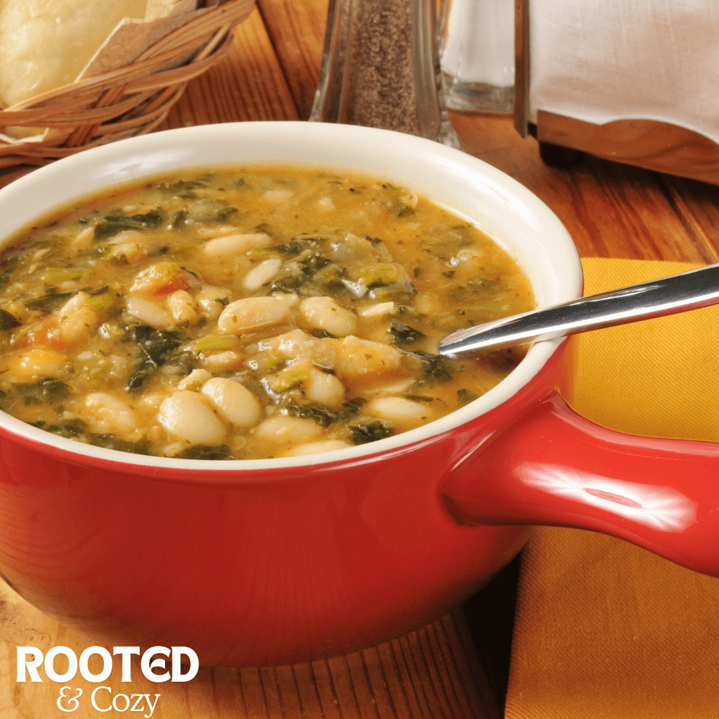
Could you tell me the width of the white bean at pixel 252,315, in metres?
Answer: 0.007 meters
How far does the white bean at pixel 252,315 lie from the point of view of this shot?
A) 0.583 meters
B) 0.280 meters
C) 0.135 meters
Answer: B)
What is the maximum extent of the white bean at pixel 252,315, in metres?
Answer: 0.015 meters
